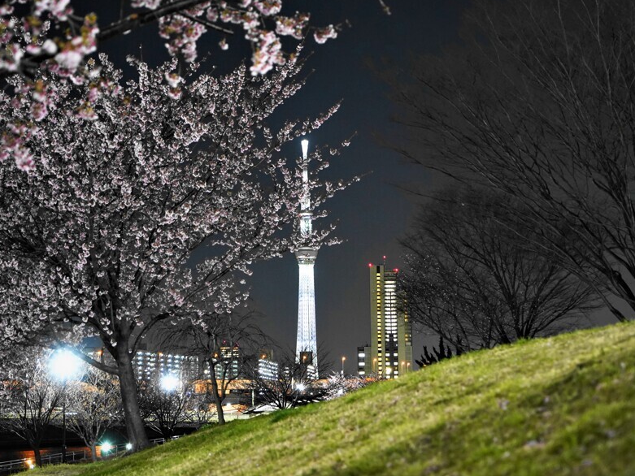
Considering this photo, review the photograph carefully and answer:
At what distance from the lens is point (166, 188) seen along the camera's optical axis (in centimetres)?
2023

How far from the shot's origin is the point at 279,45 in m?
7.84

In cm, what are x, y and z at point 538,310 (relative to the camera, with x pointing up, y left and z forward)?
(-343, -1042, 2841)

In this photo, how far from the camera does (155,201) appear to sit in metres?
20.0

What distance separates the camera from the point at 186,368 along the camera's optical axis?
68.1 meters

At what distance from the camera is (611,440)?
444 centimetres

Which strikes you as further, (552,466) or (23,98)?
(23,98)

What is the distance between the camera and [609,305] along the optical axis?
1490 cm

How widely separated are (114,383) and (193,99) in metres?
45.7

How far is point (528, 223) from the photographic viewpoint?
18.4 m

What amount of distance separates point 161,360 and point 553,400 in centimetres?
5728

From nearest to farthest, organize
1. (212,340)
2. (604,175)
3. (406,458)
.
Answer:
(406,458)
(604,175)
(212,340)

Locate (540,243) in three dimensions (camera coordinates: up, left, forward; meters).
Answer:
(-0.14, -5.73, 15.55)

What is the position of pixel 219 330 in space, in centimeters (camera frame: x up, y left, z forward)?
(-525, 555, 3434)

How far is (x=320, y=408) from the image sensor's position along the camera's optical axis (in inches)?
483

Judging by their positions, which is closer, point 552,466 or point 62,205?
point 552,466

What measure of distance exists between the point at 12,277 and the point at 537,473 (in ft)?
62.6

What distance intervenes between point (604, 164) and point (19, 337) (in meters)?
17.5

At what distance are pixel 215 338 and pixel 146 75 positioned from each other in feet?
57.1

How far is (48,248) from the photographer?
18.6 m

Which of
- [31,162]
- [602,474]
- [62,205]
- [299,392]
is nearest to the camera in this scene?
[602,474]

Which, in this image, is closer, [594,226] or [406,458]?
[406,458]

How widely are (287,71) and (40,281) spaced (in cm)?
1112
